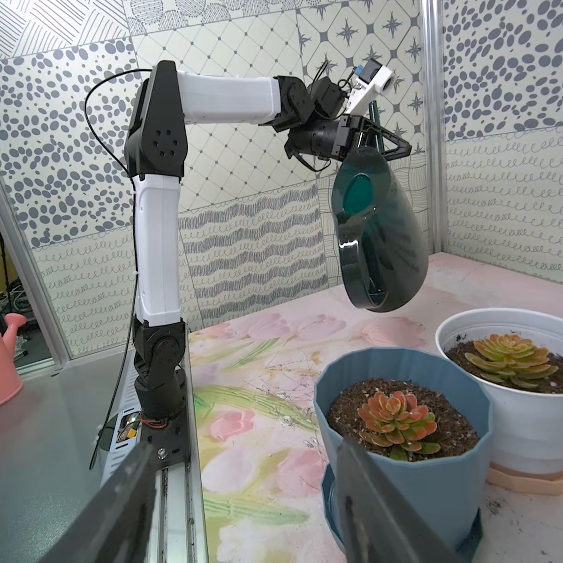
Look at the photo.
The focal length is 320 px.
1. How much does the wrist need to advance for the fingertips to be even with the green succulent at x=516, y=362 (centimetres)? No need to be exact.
Approximately 17 centimeters.
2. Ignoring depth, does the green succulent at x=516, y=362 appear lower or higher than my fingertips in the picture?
Higher.
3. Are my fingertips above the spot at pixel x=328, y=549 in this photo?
Yes.
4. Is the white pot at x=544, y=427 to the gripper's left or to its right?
Right.
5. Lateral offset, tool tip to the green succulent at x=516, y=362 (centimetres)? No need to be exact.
Right: 26 centimeters.
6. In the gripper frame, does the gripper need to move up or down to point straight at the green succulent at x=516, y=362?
Down.
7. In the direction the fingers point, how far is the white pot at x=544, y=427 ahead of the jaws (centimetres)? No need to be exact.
Approximately 12 centimeters.
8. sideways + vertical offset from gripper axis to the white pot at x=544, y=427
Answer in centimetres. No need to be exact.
Right: 25 centimeters, then down: 13 centimeters.
